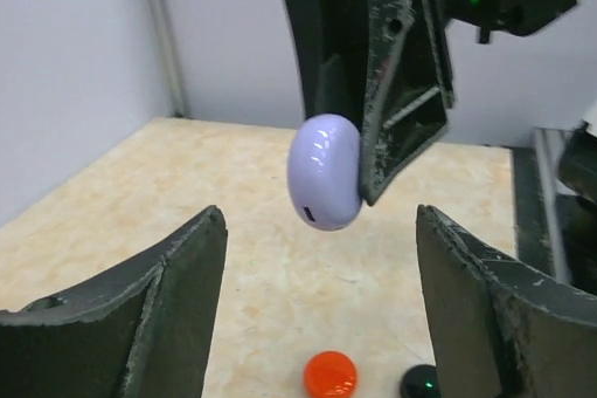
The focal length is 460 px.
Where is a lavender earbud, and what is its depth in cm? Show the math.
Pixel: (325, 149)
Edge pixels: (321, 115), (326, 229)
Size in pixels = sqrt((326 - 321)^2 + (229 - 115)^2) = 114 px
Actual size: about 4.7 cm
Depth = focal length * actual size / size in pixels = 460 * 4.7 / 114 = 19.0 cm
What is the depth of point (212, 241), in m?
0.128
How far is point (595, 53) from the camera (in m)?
0.723
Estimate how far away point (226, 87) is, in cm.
96.9
